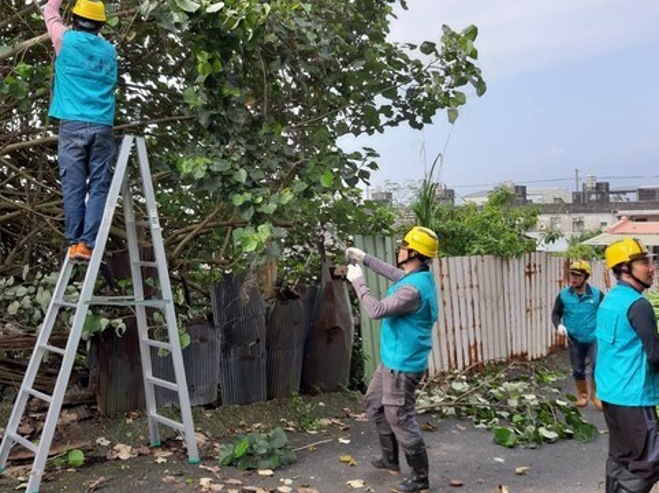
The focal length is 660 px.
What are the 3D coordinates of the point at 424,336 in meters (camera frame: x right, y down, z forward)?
(0.68, 0.65, 4.78)

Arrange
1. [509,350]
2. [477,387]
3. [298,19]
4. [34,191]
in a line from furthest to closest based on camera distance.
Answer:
[509,350] > [477,387] > [34,191] > [298,19]

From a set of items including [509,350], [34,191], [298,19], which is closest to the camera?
[298,19]

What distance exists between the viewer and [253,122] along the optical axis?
207 inches

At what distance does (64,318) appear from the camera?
5502mm

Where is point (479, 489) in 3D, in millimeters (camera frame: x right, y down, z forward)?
(1081, 1761, 4876)

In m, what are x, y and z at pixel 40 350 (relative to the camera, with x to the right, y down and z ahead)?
(-2.01, 0.72, 4.53)

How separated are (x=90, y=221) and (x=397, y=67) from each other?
352cm

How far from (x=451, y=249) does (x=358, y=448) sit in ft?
14.9

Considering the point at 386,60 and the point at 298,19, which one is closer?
the point at 298,19

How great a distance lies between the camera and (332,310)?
23.1ft

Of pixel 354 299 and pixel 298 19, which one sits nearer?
pixel 298 19

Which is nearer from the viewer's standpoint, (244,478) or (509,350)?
(244,478)

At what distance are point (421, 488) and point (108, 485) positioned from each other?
219cm

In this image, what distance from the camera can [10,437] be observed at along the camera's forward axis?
4570 millimetres

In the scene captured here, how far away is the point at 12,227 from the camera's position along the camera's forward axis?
653cm

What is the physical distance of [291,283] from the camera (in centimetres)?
748

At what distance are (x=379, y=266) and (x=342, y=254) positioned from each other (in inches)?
108

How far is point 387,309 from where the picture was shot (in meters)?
4.59

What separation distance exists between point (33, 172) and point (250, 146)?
263cm

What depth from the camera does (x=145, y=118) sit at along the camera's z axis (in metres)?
6.40

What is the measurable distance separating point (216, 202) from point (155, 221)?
98 cm

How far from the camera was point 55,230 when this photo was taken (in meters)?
5.92
